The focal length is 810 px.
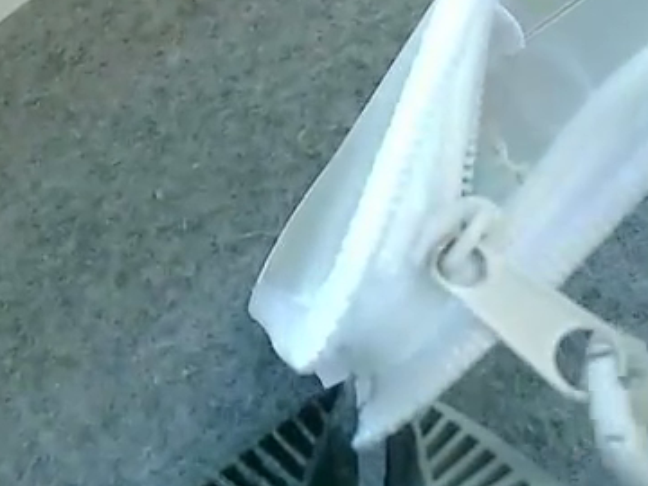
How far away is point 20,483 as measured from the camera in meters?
0.29

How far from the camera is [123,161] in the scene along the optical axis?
35.4 centimetres

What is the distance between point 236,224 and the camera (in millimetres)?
313

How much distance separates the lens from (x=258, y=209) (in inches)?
12.29

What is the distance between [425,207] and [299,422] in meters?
0.04

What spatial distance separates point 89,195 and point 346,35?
12.7 centimetres

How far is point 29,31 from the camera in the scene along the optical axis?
0.43 meters

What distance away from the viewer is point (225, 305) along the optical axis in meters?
0.29

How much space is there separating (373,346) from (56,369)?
0.719 feet

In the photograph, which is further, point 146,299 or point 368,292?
point 146,299

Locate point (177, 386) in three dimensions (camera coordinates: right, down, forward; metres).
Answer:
(-0.051, 0.050, 0.287)

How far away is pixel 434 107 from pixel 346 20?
0.24 meters

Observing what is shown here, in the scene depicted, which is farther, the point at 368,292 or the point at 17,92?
the point at 17,92

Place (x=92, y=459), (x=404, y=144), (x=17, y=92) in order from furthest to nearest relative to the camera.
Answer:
1. (x=17, y=92)
2. (x=92, y=459)
3. (x=404, y=144)

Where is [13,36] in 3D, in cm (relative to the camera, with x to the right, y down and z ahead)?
(-15.6, -10.4, 43.0)

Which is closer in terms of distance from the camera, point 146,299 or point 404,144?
point 404,144

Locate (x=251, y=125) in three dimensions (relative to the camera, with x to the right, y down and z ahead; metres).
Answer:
(-0.029, -0.048, 0.336)

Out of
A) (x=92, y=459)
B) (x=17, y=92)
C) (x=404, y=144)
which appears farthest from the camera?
(x=17, y=92)

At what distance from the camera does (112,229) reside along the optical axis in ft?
1.10

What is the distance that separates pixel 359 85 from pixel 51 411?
0.548 ft

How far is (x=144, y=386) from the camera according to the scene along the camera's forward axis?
0.959 feet

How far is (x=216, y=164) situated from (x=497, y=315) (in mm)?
238

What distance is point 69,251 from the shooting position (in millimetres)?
339
